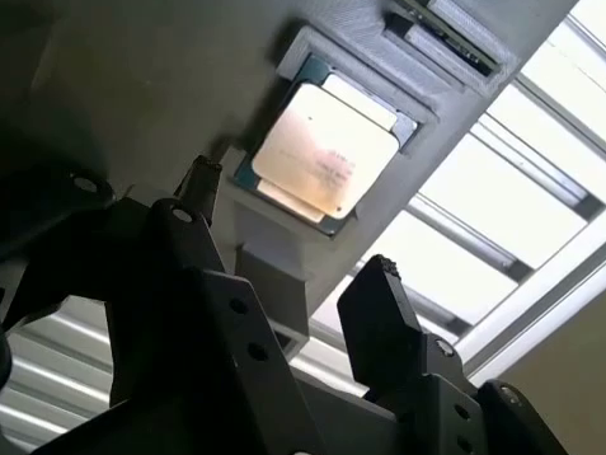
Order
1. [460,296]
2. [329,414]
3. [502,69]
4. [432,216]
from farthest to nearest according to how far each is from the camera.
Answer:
[460,296], [432,216], [502,69], [329,414]

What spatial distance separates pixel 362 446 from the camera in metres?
0.080

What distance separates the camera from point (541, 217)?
224mm

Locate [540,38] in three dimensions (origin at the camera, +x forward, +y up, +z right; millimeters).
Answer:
(179, 64, 81)

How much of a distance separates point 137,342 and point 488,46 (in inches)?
5.16

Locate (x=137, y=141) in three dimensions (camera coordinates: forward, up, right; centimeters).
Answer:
(18.7, 3.2, -6.2)

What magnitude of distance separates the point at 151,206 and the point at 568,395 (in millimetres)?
406

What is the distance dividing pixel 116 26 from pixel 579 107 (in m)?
0.174

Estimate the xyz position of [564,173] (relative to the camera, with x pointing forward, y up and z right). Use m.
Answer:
(0.214, 0.022, 0.108)

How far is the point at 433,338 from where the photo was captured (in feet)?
0.413

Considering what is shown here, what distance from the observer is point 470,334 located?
25.4cm

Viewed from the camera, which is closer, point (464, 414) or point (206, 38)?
point (464, 414)

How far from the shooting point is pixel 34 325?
0.236 m

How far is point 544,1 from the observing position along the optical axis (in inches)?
6.77

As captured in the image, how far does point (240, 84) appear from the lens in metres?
0.180

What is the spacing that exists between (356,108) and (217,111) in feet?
0.164

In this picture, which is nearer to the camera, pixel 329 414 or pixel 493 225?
pixel 329 414

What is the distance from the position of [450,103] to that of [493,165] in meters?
0.039

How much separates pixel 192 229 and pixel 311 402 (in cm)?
4.5

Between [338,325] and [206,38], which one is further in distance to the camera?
[338,325]

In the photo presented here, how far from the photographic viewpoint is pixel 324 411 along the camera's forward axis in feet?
0.272

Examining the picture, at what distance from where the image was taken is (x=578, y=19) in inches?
7.23

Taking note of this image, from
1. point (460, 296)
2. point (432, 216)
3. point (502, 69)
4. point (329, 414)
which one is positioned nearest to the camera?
point (329, 414)
